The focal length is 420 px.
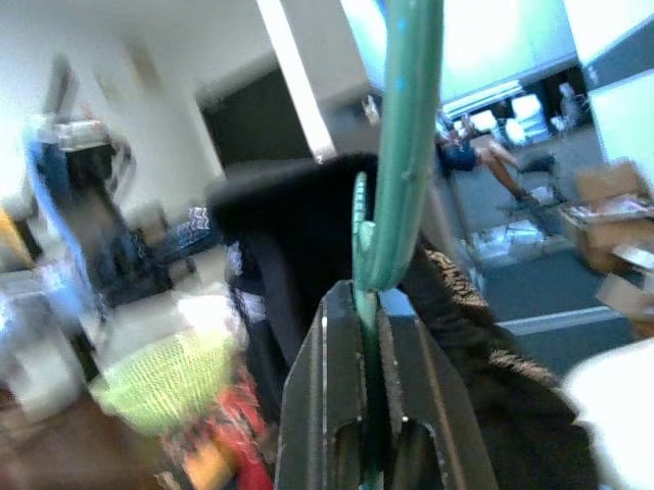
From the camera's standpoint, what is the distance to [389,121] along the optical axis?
0.063 metres

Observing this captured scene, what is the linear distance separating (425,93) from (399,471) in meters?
0.058

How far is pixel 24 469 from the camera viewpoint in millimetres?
861

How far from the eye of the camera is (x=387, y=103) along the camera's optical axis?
64 mm

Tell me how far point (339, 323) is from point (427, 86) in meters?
0.045

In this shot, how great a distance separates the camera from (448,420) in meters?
0.064

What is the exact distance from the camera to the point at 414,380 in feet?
0.220

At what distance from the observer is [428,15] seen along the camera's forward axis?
0.061 meters

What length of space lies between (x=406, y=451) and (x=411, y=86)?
0.055 metres

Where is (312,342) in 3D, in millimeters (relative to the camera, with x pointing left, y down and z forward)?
(3, 19, 78)

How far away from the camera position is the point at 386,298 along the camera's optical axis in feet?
0.271

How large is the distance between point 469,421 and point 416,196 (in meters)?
0.037

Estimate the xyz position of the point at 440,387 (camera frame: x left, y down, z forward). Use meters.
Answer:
(-0.019, 0.024, 0.068)

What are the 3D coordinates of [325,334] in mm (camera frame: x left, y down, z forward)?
(0, 18, 77)

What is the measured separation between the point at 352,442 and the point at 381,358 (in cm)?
1.7

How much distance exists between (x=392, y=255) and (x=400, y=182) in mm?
13

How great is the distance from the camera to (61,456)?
0.858 metres

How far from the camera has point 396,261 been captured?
0.229 feet
